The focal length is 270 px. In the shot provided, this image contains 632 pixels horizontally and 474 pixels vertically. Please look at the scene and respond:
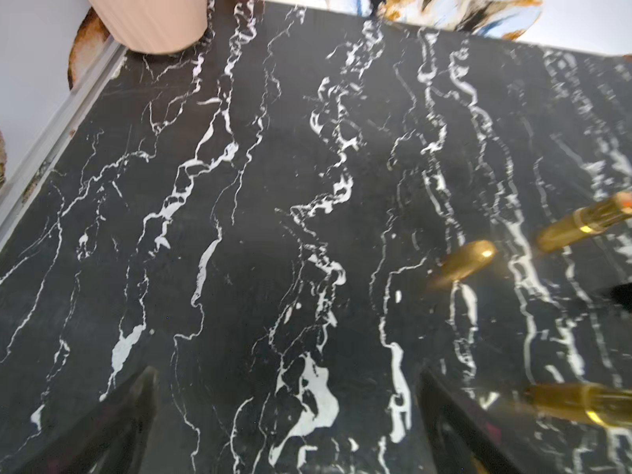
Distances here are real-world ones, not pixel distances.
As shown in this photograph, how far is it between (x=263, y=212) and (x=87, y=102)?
0.207 metres

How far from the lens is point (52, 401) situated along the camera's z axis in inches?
5.62

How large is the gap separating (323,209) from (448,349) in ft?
0.425

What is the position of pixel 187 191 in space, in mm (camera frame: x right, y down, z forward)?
(-107, -35, 210)

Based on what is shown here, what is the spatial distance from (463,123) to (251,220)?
0.240m

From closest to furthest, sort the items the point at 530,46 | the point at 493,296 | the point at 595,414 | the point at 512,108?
the point at 595,414
the point at 493,296
the point at 512,108
the point at 530,46

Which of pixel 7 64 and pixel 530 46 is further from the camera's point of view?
pixel 530 46

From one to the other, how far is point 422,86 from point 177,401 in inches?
13.93

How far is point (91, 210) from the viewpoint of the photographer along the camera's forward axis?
19.1cm

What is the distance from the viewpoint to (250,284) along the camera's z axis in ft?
0.615

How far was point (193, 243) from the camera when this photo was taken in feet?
0.633

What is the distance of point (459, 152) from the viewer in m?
0.270

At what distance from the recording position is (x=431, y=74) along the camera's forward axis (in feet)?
1.036

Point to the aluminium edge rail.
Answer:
(14, 192)

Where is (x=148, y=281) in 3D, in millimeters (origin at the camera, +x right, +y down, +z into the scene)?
(-119, 30, 177)

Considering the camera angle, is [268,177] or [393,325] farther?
[268,177]

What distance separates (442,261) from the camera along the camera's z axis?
0.719 feet

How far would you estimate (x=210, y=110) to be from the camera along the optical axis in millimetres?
249
